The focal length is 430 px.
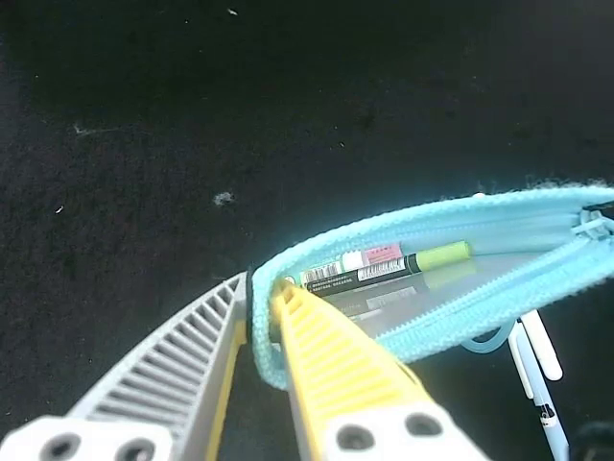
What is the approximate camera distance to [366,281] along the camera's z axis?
17.6 centimetres

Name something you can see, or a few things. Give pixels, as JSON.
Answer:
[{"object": "green marker", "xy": [389, 270]}]
